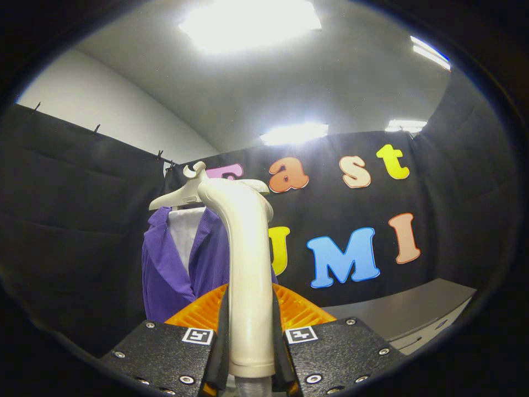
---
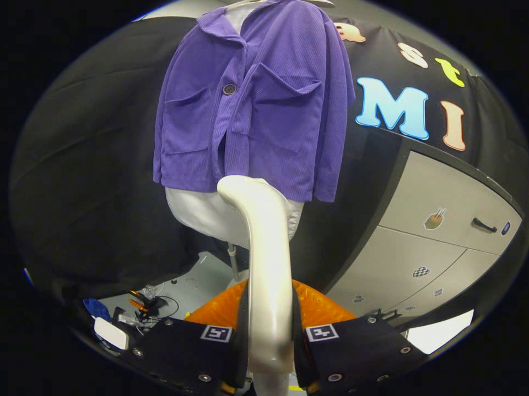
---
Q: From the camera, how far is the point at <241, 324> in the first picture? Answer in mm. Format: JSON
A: {"estimate_mm": 83}
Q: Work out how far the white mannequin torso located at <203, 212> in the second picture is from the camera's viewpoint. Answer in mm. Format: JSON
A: {"estimate_mm": 331}
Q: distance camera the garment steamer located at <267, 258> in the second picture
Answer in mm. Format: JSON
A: {"estimate_mm": 117}
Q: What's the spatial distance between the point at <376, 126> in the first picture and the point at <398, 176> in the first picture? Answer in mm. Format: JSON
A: {"estimate_mm": 2673}
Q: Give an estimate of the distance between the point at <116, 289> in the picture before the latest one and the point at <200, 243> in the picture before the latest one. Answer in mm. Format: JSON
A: {"estimate_mm": 805}
